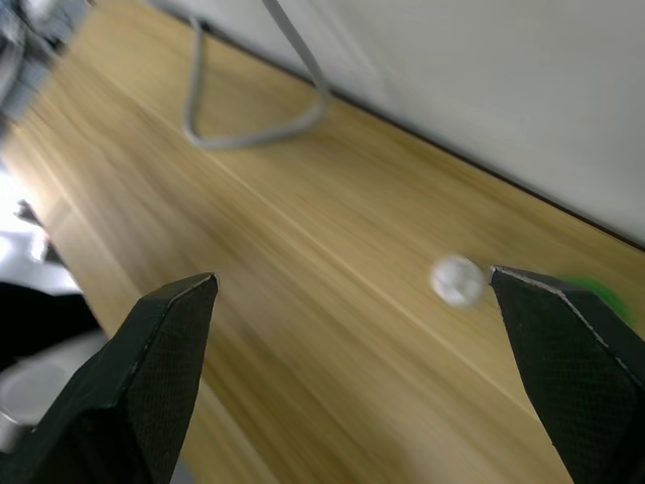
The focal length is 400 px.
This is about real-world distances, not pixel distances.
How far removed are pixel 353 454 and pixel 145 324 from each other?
0.23 metres

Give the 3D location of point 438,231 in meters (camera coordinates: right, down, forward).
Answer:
(0.079, -0.005, 0.266)

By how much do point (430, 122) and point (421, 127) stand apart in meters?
0.01

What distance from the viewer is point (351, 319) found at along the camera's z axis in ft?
0.94

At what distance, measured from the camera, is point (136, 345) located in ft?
0.21

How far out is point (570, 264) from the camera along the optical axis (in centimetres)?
22.6

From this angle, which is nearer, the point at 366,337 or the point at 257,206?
the point at 366,337

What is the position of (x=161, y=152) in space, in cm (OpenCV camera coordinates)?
(-17.6, -9.5, 42.9)

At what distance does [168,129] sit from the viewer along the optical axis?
1.428 ft

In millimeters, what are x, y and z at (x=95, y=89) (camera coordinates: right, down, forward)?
(-317, -209, 542)

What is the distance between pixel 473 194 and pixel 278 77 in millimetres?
211

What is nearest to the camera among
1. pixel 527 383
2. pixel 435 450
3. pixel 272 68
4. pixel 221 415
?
pixel 527 383

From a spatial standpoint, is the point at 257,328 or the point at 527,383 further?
the point at 257,328

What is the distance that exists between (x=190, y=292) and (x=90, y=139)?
1.717 ft

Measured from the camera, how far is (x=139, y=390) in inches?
2.40

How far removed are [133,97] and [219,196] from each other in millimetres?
228

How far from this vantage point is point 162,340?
6.9 centimetres

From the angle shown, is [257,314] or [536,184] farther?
[257,314]

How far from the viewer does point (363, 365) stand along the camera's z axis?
0.27 meters

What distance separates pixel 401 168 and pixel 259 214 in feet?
0.42

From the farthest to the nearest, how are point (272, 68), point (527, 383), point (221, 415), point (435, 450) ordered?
point (272, 68)
point (221, 415)
point (435, 450)
point (527, 383)

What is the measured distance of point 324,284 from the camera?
302 millimetres

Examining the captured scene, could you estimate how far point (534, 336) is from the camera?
8.2 centimetres
